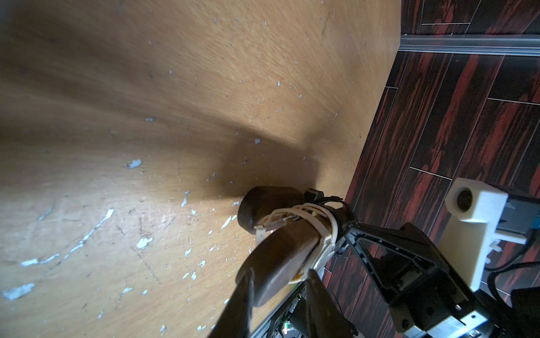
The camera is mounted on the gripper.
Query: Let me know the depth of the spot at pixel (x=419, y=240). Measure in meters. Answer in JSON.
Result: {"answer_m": 0.191}
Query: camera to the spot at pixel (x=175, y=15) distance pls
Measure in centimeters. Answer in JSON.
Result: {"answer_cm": 10.1}
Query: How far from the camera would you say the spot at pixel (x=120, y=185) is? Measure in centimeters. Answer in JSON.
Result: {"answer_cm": 10.6}
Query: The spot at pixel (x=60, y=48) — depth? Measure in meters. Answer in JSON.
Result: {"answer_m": 0.074}
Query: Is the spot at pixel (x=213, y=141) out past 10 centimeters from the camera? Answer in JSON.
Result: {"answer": true}
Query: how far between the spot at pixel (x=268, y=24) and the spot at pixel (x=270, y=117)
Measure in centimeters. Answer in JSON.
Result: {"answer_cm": 7.3}
